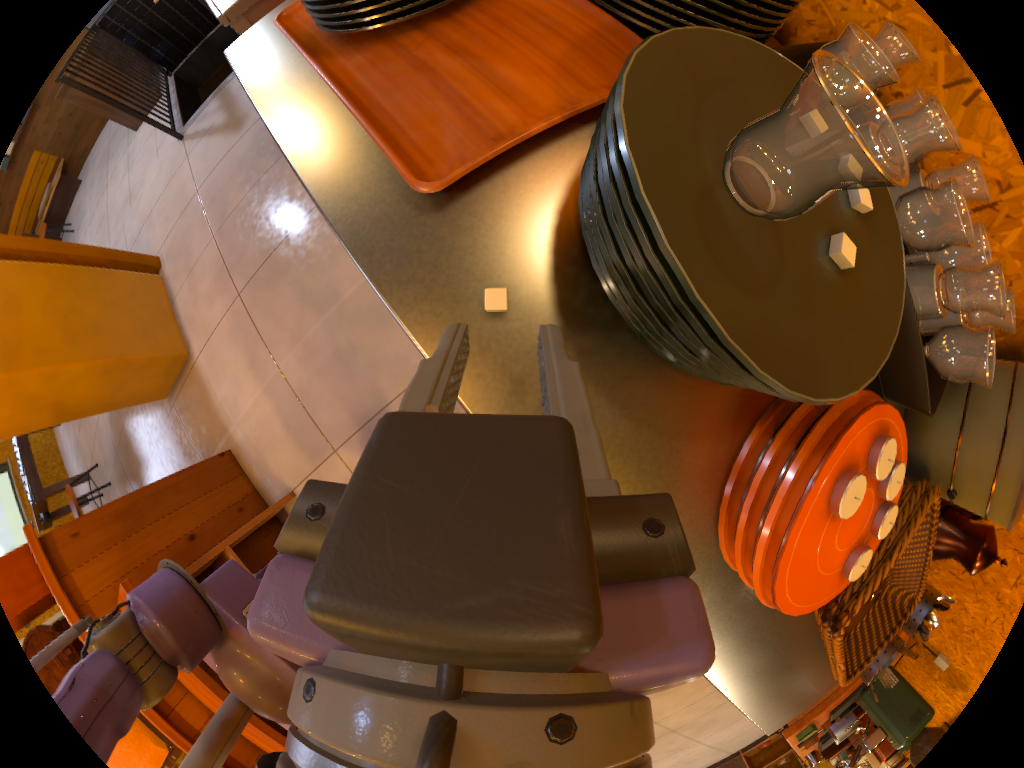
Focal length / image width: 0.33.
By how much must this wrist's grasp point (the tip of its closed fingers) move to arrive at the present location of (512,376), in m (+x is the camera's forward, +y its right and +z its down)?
(0.077, 0.005, 0.017)

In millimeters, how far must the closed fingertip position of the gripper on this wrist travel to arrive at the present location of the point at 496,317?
77

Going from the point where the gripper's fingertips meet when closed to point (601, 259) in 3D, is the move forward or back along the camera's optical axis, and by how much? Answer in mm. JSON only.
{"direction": "forward", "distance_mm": 30}

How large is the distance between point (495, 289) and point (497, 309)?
0.014 meters

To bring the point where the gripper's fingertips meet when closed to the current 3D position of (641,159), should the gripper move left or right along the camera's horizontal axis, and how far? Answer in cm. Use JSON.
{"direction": "right", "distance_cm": 6.0}

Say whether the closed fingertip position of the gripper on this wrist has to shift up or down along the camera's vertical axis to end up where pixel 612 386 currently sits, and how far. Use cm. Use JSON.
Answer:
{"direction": "down", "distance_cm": 2.5}

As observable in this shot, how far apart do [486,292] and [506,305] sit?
0.017 meters

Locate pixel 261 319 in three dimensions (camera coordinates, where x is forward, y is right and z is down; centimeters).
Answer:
(109.3, -102.7, -26.5)

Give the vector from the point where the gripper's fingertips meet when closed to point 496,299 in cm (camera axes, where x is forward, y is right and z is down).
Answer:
(5.9, -0.6, -3.5)

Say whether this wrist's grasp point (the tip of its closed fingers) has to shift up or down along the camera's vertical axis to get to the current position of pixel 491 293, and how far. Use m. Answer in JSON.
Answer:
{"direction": "up", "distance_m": 0.040}

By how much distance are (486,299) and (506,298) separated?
1.4 cm

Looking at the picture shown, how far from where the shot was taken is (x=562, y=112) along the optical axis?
19.4 cm

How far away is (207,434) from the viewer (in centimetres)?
116.2

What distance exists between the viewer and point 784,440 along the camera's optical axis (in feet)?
0.672

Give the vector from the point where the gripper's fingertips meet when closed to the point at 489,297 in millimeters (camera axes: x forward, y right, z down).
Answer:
(59, -11, -37)

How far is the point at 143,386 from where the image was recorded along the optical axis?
2.954 ft

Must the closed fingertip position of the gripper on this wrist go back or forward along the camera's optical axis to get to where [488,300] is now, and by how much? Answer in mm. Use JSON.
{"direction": "forward", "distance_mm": 59}

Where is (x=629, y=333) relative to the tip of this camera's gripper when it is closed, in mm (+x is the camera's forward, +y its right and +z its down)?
(72, 92, -15)

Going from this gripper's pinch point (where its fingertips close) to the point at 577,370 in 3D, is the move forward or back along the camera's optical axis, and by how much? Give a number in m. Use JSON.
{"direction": "back", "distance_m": 0.043}

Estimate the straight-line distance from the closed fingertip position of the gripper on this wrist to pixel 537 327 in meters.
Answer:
0.078
